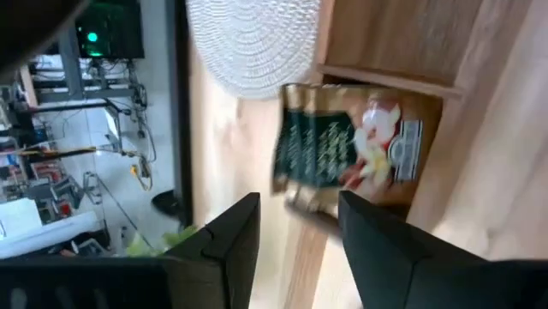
How far are the fingers' ends from the dark-printed flat tea sachet located at x=348, y=150 in m? 0.051 m
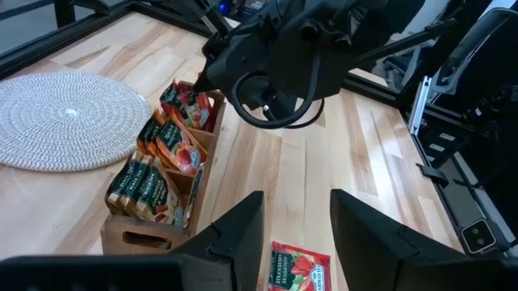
How far are the fingers' ends from the flat sachet in m? 0.233 m
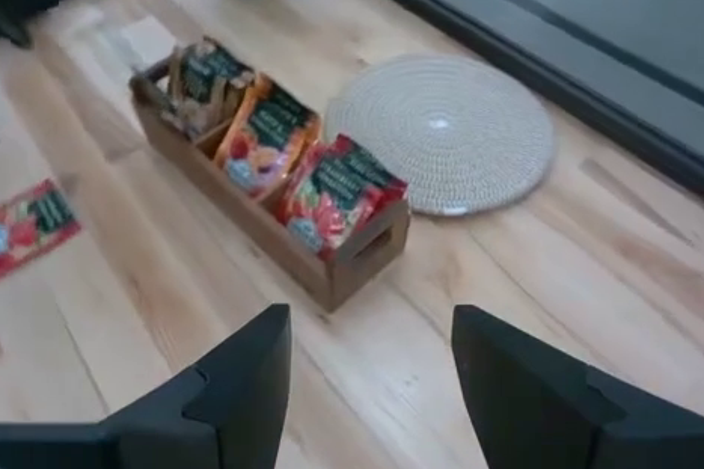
How far are the fingers' ends from the round white woven disc located at x=440, y=131 in m? 0.347 m
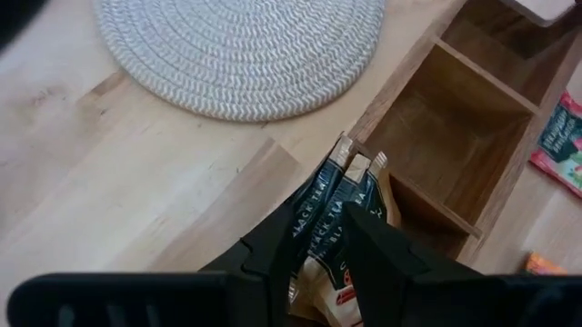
How far are the fingers' ends from the red sachet located at x=562, y=136 in m? 0.202 m
